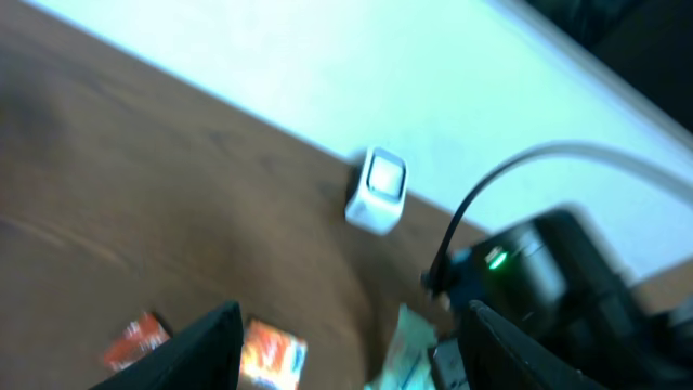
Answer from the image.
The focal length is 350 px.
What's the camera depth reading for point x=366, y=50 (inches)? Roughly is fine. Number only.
21
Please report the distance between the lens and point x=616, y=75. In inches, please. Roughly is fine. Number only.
23
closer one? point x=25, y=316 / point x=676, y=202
point x=25, y=316
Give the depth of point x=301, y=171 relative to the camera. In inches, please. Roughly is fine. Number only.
24
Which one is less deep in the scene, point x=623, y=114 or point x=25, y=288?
point x=25, y=288
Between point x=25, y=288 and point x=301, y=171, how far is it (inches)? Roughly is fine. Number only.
15
